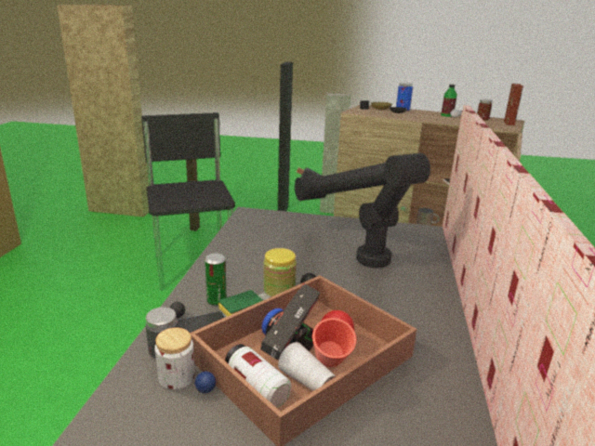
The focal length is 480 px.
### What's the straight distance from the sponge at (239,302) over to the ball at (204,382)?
30.7 centimetres

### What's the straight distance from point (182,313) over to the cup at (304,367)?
37.9 centimetres

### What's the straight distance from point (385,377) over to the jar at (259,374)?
28.4 centimetres

